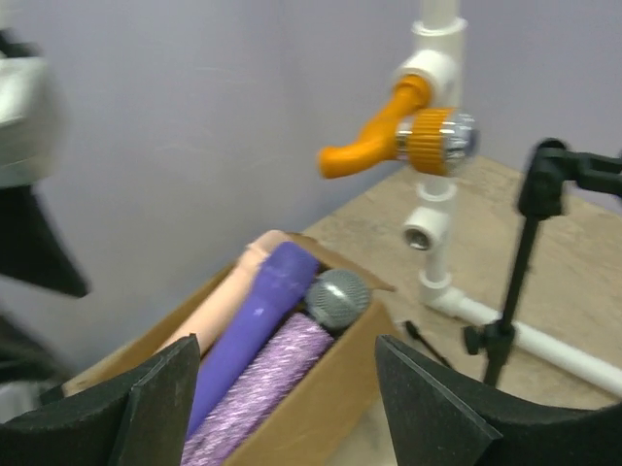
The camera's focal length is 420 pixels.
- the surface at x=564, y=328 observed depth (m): 0.47
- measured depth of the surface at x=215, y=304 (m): 0.40
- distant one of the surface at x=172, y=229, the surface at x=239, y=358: surface at x=172, y=229
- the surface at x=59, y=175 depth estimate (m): 0.44
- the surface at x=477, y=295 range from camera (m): 0.52
